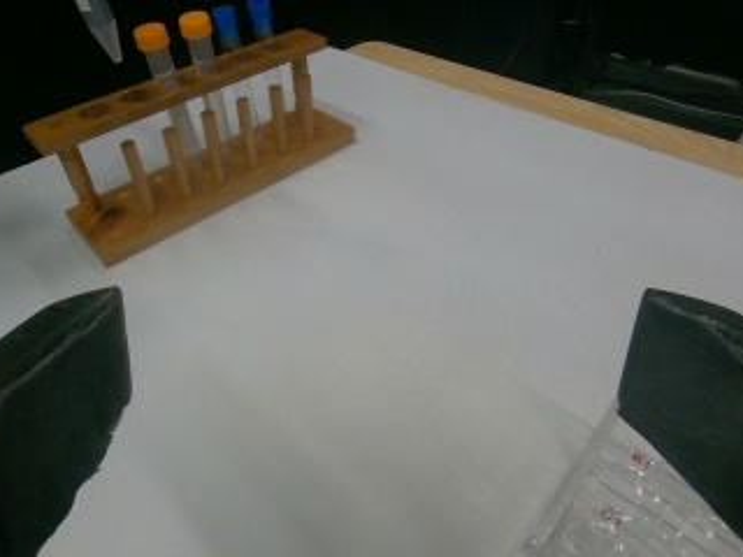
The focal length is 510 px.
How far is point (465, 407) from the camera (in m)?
0.258
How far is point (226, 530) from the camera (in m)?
0.221
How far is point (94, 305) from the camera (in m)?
0.078
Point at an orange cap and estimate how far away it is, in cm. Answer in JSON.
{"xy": [193, 29], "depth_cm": 34.4}
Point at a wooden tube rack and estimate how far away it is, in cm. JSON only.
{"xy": [128, 216], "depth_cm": 36.9}
